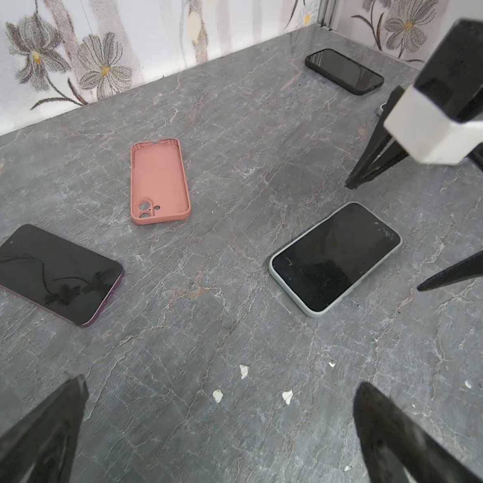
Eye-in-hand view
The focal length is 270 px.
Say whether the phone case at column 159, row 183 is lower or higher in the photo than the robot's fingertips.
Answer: In the photo, the phone case at column 159, row 183 appears higher than the robot's fingertips.
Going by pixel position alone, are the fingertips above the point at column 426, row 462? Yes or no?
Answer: Yes.
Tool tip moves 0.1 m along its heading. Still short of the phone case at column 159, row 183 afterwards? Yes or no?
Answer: Yes
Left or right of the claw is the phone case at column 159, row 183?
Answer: Left, as far as I can tell.
